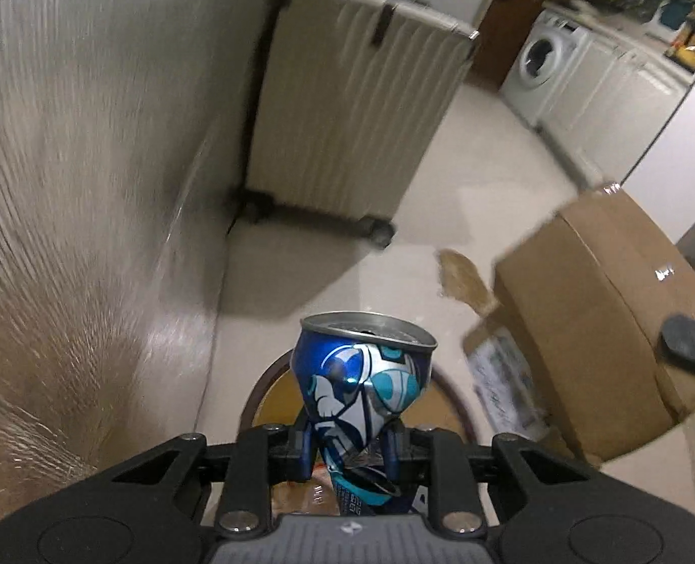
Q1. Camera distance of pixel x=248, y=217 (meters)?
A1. Around 0.821 meters.

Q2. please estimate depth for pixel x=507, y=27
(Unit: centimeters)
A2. Pixel x=507, y=27 sits about 215.2 centimeters away.

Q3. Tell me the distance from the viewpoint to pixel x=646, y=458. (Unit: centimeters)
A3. I'd estimate 71.8 centimeters.

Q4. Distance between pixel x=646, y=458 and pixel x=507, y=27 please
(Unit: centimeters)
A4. 281.7 centimeters or so.

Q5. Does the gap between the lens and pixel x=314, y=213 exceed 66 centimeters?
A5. yes

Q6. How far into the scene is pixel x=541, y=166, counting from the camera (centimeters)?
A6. Roughly 169.2 centimeters from the viewpoint.

